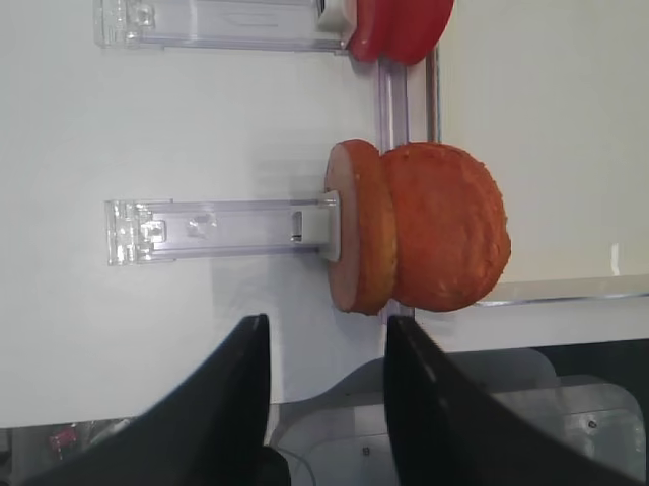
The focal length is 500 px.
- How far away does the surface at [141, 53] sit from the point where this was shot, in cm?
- 30.0cm
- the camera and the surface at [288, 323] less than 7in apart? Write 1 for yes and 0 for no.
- 0
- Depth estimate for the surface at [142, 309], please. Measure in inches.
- 11.9in
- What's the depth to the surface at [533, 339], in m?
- 0.354m
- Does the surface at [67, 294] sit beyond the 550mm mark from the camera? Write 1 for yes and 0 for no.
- 0
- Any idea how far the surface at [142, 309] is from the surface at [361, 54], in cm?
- 19.9cm
